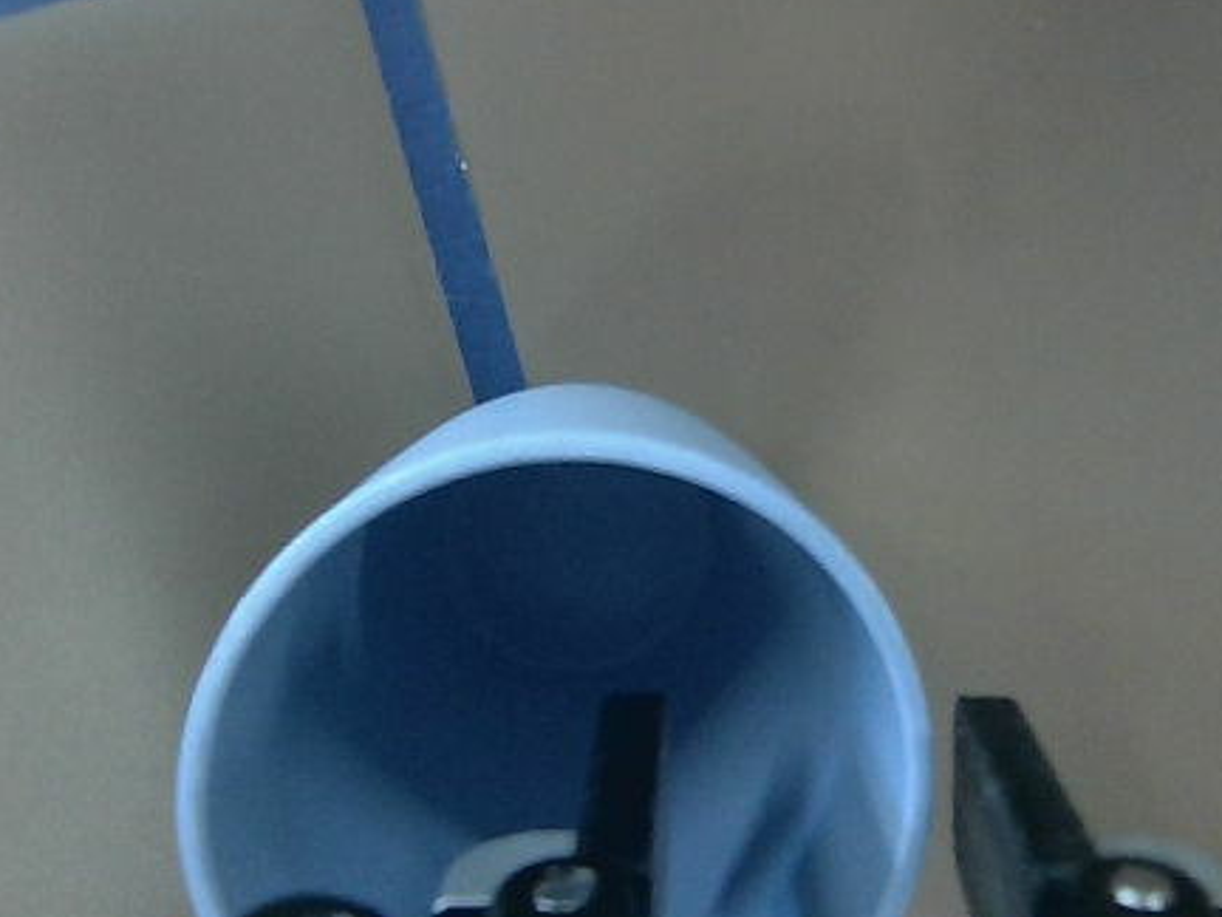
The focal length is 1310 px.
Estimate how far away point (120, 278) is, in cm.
23.4
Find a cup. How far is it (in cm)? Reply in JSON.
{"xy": [536, 711], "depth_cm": 22.5}
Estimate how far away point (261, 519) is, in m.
0.239
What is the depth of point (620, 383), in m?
0.241
